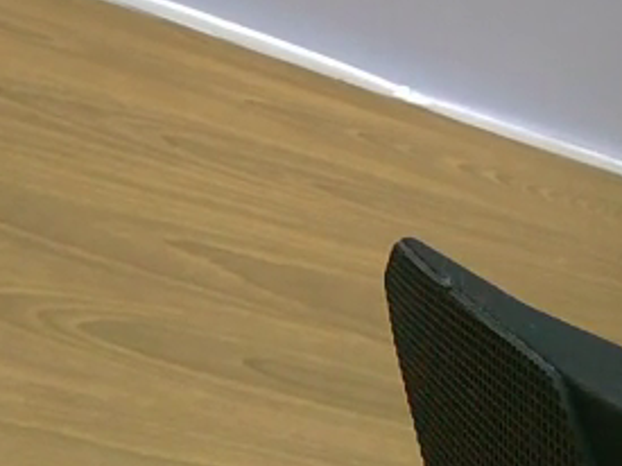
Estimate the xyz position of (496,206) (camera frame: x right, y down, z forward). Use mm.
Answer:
(142, -22, 720)

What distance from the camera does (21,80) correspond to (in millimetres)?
562

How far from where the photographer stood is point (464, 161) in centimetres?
74.3

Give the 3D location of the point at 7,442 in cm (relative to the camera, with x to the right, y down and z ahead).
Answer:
(-13.9, 9.7, 40.1)

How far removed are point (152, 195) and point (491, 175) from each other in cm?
31.5

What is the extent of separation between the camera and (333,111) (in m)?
0.705

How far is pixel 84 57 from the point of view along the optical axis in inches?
23.95

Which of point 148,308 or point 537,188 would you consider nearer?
point 148,308

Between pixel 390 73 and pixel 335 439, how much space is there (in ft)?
1.261

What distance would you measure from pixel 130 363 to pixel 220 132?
0.215m

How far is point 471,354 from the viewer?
0.380 ft

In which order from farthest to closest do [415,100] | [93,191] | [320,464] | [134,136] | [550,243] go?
[415,100], [550,243], [134,136], [93,191], [320,464]

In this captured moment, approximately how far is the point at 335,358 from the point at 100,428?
157 mm

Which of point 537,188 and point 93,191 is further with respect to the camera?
point 537,188

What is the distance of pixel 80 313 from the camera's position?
18.36 inches

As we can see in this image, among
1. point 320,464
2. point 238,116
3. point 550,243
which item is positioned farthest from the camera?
point 550,243

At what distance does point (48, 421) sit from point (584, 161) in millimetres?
577

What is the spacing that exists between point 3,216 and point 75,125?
98mm

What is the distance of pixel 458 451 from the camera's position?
123mm

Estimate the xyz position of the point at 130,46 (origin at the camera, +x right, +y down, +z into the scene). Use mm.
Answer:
(-134, -139, 641)

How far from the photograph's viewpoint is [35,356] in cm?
43.7

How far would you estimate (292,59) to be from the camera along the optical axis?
0.731 m
